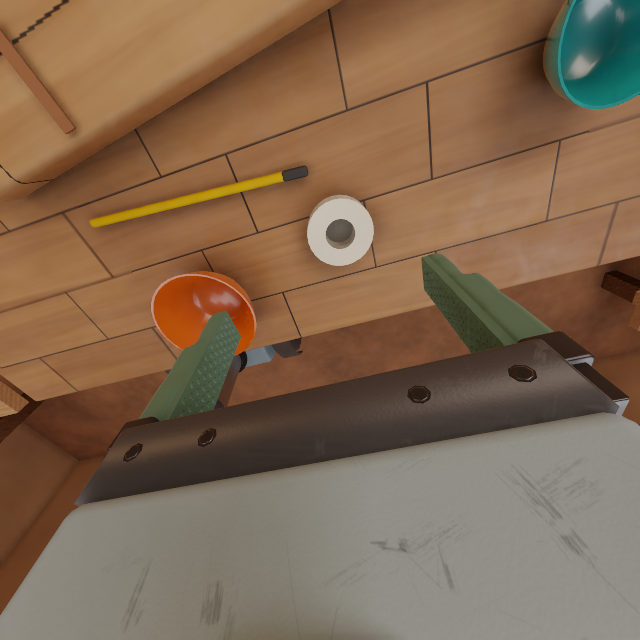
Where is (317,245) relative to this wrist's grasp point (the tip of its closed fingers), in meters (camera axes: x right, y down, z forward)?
(-0.005, -0.080, 0.178)

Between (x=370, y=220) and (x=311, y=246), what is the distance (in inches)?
3.00

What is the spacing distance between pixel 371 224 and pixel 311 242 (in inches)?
2.93

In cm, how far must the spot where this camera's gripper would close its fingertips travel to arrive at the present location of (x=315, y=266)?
22.9

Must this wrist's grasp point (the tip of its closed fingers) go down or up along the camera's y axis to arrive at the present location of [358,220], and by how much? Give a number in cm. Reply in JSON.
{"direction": "up", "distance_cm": 10.5}

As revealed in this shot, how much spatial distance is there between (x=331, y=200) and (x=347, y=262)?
77 millimetres

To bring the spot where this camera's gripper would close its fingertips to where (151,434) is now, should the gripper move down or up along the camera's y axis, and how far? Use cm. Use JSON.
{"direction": "down", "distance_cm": 4.2}

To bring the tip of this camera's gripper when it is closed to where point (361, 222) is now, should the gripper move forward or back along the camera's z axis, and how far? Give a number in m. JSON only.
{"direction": "forward", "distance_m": 0.163}

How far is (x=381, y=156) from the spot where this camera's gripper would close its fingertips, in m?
0.238

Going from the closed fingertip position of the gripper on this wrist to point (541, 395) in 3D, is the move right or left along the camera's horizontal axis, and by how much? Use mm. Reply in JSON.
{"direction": "right", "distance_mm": 39}

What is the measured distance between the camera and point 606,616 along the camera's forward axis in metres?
0.028

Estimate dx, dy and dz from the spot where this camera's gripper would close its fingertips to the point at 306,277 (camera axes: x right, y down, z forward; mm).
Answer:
(-21, -49, 229)

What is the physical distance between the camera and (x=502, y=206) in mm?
333

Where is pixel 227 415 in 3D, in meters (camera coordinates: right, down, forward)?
(-0.024, 0.024, 0.069)

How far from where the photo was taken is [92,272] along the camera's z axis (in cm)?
37.3

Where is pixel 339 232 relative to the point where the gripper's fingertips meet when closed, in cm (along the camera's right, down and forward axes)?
(2.3, -10.2, 19.5)

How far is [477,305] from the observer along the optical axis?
0.095 m

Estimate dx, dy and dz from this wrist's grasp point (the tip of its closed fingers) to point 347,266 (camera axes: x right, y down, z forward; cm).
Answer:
(3.6, -6.3, 22.1)

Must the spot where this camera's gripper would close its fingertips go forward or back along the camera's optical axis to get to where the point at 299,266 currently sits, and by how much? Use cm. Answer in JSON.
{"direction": "forward", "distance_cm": 22.0}

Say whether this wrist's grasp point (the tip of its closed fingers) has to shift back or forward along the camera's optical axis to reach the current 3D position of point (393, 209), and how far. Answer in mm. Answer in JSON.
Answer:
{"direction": "forward", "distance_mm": 180}
